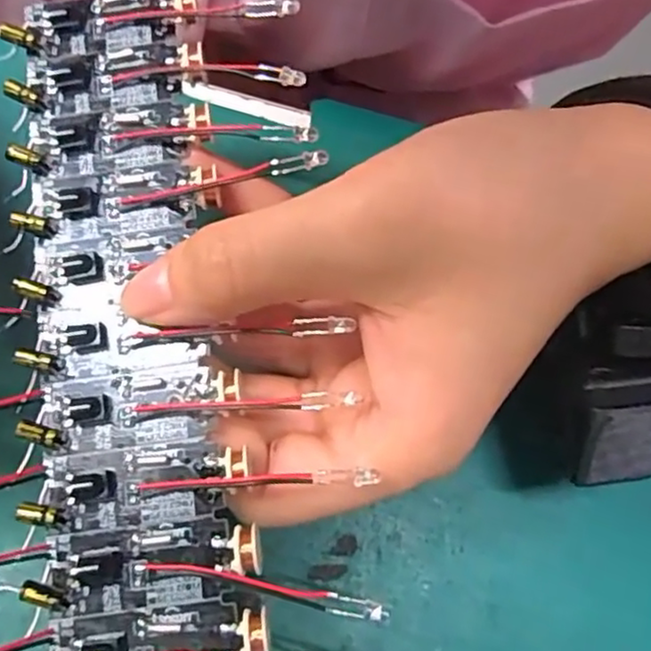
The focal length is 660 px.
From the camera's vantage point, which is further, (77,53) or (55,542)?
(77,53)

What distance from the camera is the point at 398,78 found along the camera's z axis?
0.249 meters

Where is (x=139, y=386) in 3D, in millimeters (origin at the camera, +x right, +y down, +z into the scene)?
(-40, 13, 140)

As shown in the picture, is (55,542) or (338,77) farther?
(338,77)

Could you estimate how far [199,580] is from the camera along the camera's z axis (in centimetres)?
13.1

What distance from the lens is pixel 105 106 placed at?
15.4cm

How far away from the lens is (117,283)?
145 mm

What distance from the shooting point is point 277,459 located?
5.53 inches

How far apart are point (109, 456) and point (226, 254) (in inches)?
1.99

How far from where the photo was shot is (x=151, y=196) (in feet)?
0.487

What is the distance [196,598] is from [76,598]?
0.024 metres

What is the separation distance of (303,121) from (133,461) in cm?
13.9

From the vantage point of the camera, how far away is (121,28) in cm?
15.8

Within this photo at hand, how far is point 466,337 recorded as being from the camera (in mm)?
128

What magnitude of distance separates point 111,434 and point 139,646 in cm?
4.2

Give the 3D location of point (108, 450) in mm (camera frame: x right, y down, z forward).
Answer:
(-46, 26, 137)

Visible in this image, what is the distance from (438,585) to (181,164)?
12.7 centimetres

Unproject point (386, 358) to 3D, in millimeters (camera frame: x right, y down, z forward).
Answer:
(12, 7, 132)

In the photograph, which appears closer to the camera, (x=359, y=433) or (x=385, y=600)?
(x=359, y=433)

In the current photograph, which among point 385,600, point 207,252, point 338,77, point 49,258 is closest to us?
point 207,252

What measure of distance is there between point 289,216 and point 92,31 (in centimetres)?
8.0

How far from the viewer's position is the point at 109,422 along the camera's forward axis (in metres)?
0.138

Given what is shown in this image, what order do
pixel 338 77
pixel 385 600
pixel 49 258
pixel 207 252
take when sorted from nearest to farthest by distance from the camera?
pixel 207 252 < pixel 49 258 < pixel 385 600 < pixel 338 77
